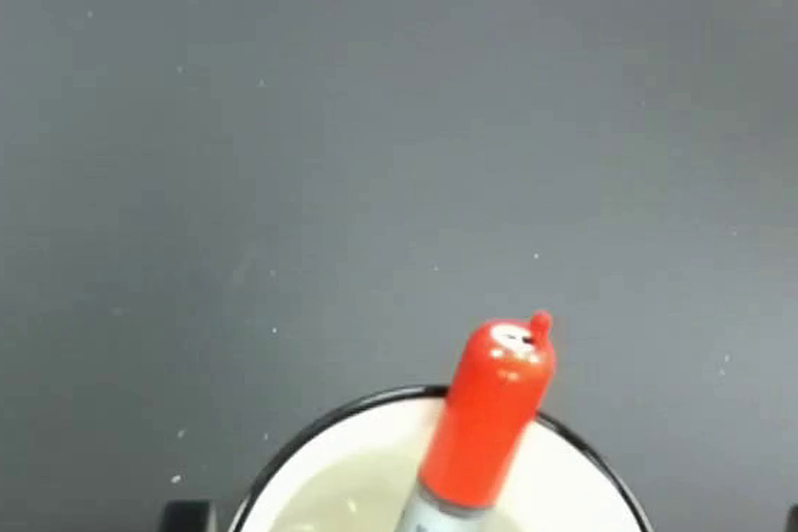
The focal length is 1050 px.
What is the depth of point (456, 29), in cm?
33.2
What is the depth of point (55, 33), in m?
0.310
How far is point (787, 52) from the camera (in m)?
0.351
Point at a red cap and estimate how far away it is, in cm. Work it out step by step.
Position in the image: (508, 359)
Edge pixels: (452, 502), (522, 325)
Size in pixels = √((522 − 452)² + (502 − 325)²) = 190 px
True size ≈ 3.4 cm
Depth = focal length × true size ÷ size in pixels = 1050 × 3.4 ÷ 190 = 18.8 cm
